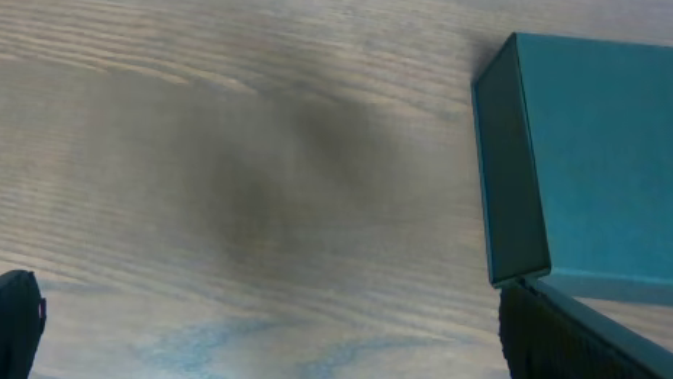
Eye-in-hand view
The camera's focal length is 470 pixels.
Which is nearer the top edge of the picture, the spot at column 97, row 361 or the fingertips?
the fingertips

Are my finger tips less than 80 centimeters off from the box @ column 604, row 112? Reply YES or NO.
YES

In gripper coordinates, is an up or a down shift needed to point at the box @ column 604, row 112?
down

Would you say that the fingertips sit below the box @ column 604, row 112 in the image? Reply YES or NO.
YES

